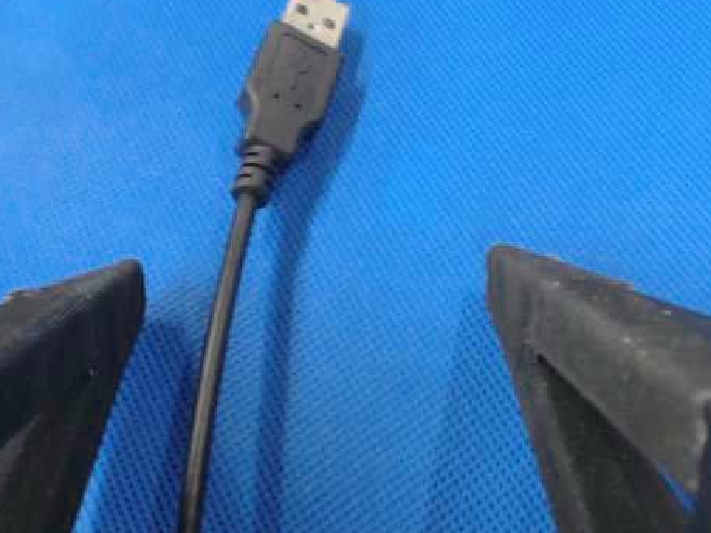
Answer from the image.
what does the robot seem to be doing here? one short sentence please it looks like the gripper is moving in to pick up a usb cable.
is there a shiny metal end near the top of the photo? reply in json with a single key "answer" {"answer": "yes"}
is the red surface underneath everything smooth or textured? the surface is actually blue, not red, and it looks textured.
Depth reading at the plug at x=293, y=72? Round it. Don't use digits. Seven inches.
